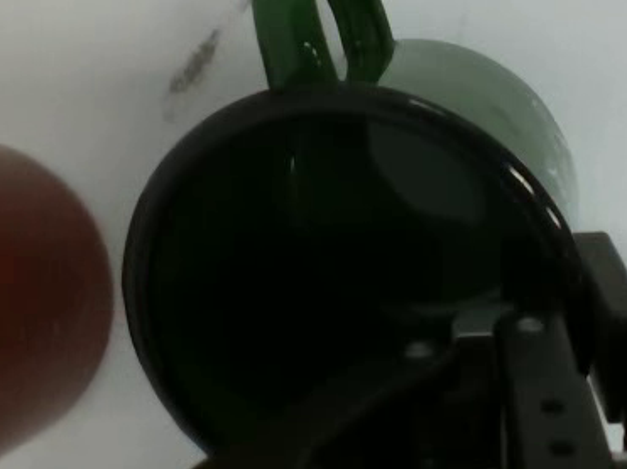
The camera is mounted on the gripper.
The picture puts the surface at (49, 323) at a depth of 250 millimetres.
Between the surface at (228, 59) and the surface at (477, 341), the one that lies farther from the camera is the surface at (228, 59).
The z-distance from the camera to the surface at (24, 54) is 286 millimetres.
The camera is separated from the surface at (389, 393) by 138 millimetres.
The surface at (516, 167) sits 172 millimetres from the camera.
